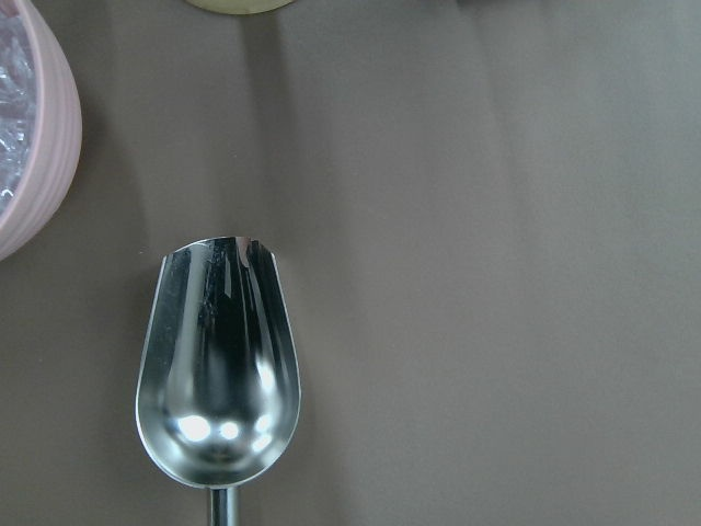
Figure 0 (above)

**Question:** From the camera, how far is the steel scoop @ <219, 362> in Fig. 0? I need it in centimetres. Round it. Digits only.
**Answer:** 31

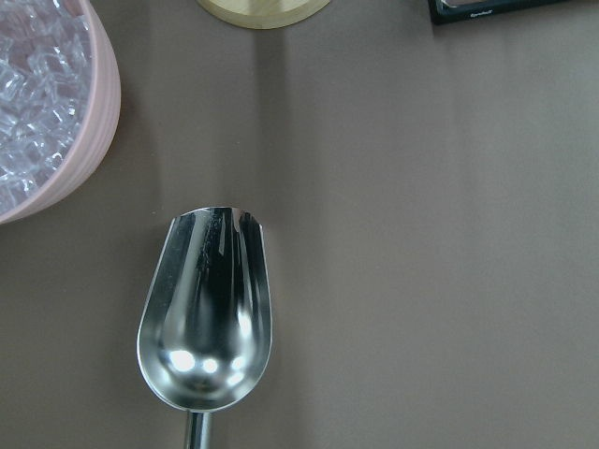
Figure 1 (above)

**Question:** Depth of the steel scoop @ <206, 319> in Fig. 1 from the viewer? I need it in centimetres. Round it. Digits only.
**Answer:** 32

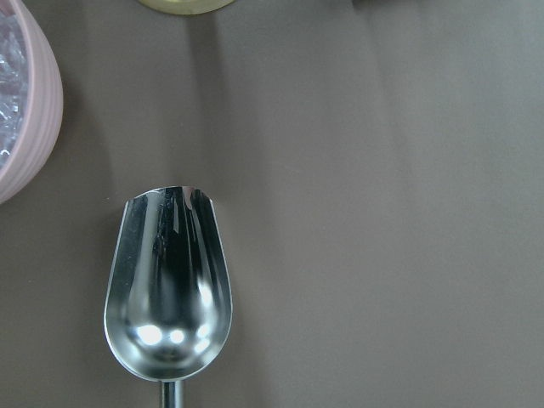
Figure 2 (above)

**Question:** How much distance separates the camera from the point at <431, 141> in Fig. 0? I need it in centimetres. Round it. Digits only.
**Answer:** 33

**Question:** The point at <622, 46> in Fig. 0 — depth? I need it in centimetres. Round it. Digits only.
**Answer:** 33

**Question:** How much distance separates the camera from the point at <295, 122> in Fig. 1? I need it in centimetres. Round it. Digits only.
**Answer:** 35

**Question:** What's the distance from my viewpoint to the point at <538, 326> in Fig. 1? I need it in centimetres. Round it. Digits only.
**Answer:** 33

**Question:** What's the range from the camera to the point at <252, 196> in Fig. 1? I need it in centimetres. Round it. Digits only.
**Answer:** 35

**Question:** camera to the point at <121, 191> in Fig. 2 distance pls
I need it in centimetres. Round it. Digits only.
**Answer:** 34

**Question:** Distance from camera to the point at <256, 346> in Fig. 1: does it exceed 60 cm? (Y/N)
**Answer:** N

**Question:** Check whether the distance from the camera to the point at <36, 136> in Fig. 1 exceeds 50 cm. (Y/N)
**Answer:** N

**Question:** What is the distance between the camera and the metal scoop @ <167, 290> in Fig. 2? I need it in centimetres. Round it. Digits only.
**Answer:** 31

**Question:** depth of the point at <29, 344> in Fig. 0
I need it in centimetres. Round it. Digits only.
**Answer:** 34

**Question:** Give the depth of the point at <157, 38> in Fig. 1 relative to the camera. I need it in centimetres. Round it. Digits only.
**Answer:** 36

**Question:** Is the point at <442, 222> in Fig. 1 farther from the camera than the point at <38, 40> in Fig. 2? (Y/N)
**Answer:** Y

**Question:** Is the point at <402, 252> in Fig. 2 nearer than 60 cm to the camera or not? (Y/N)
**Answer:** Y

